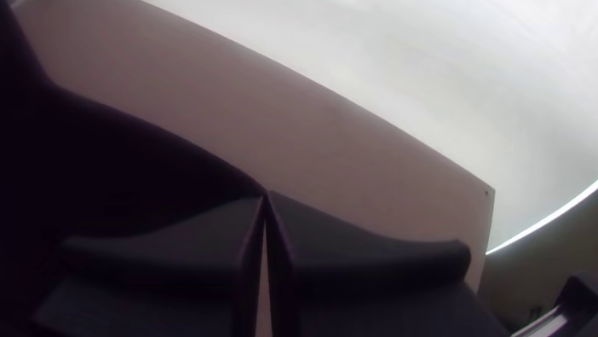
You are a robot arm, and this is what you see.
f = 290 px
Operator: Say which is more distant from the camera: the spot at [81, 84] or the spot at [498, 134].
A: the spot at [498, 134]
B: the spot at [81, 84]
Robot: A
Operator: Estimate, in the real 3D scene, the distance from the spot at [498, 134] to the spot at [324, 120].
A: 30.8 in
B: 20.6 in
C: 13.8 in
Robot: C
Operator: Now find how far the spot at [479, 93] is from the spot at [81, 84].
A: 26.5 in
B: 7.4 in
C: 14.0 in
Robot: A
